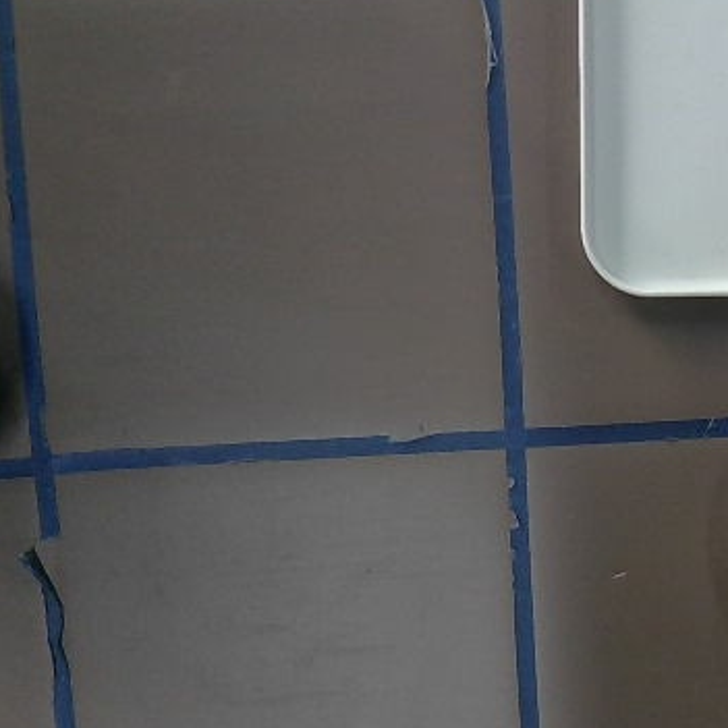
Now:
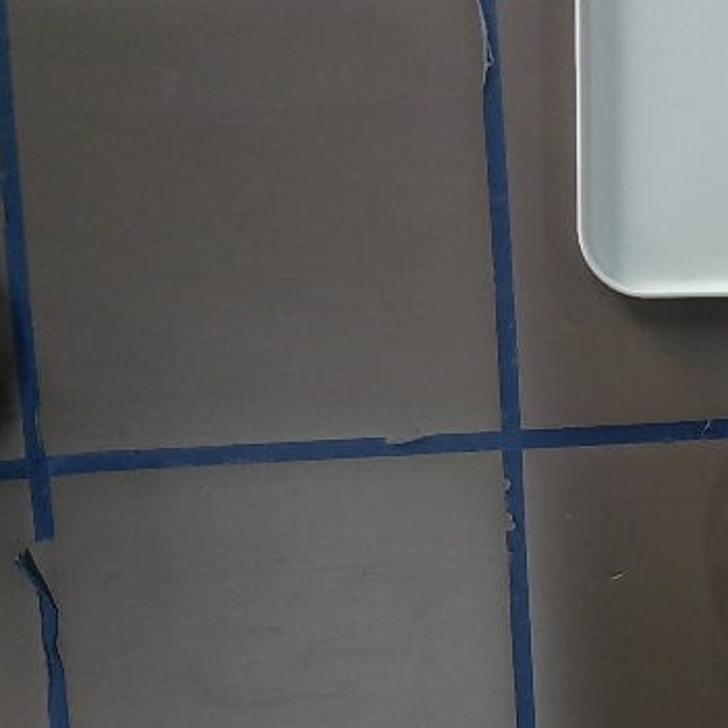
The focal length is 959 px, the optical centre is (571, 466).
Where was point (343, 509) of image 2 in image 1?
[347, 507]
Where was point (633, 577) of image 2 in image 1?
[636, 575]
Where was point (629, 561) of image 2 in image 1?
[632, 559]
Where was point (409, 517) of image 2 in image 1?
[413, 515]
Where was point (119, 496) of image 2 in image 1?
[124, 494]
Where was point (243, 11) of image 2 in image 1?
[248, 11]
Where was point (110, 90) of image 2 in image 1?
[116, 89]
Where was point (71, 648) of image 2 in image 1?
[76, 645]
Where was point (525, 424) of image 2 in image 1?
[529, 422]
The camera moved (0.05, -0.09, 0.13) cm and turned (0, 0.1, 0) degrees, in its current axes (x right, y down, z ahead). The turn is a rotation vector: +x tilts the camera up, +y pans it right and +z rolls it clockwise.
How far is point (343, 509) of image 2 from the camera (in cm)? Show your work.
Match in image 1: (347, 507)
Lens distortion: small
Corrected for the turn = (347, 507) rotated by (0, -0.1, 0) degrees = (345, 507)
Parallax in x = 345 - 343 = 2 px, too small to triangulate
Depth ≈ 49.4 cm
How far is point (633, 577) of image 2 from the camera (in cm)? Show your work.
Match in image 1: (636, 575)
Lens distortion: small
Corrected for the turn = (636, 575) rotated by (0, -0.1, 0) degrees = (634, 575)
Parallax in y = 575 - 577 = -2 px, too small to triangulate
Depth ≈ 50.0 cm
